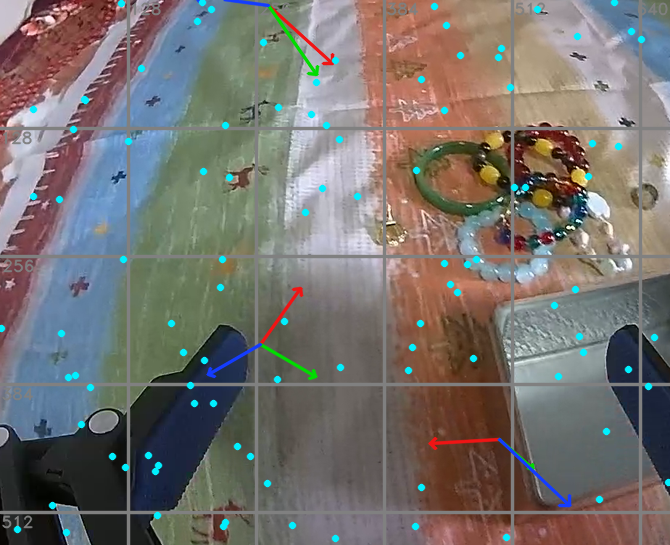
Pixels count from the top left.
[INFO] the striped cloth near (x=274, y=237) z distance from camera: 30.3 cm.
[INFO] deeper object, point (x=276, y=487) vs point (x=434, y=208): Point (x=434, y=208).
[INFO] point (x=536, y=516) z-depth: 14.9 cm.
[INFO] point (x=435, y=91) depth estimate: 37.7 cm.
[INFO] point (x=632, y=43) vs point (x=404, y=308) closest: Point (x=404, y=308).
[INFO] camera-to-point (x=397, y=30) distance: 45.2 cm.
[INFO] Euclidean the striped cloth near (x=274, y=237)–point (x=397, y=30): 31.1 cm.
